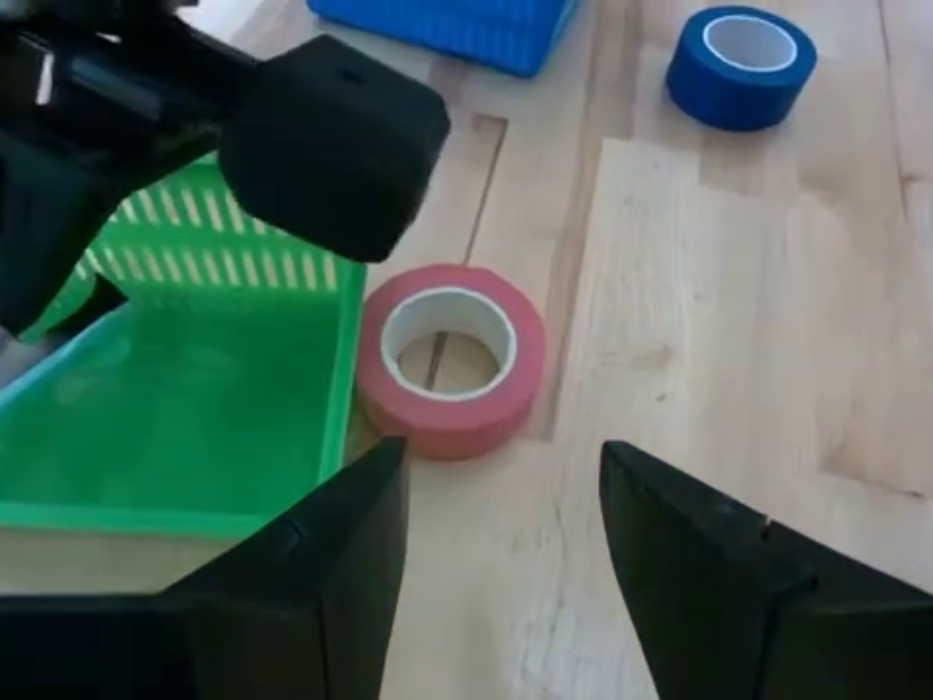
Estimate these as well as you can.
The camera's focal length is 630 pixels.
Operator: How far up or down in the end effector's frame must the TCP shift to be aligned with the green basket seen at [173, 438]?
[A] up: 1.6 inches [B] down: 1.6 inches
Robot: B
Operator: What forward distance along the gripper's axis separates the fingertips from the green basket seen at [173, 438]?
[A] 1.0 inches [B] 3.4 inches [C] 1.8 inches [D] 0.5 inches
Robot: B
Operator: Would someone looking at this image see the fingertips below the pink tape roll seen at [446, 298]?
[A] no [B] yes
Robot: B
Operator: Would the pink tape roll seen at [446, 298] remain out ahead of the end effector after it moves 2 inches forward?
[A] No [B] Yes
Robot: B
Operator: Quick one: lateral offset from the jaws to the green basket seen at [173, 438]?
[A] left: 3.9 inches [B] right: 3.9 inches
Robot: A
